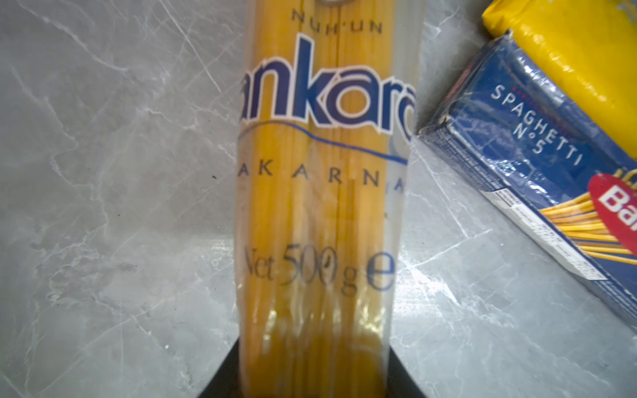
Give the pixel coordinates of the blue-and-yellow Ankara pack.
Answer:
(323, 206)

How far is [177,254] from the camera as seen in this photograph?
0.167 m

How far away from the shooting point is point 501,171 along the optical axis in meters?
0.142

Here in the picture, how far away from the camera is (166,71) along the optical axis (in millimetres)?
160

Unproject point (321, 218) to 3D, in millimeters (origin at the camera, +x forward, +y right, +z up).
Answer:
(61, 3, -6)

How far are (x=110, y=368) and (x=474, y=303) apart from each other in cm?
29.0

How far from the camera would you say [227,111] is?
0.164 metres

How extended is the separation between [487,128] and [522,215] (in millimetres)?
66

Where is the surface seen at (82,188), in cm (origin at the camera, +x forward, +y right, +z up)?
(16.1, -16.5, 0.4)

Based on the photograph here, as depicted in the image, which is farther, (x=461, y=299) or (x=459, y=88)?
(x=461, y=299)

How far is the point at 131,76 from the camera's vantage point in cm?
15.9

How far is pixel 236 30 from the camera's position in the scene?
0.161 metres

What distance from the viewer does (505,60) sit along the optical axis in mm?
141

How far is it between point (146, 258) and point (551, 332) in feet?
1.093

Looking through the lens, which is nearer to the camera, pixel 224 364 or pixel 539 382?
pixel 224 364

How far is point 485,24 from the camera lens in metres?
0.155

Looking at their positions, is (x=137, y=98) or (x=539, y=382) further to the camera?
(x=539, y=382)

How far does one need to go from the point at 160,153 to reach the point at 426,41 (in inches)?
8.40
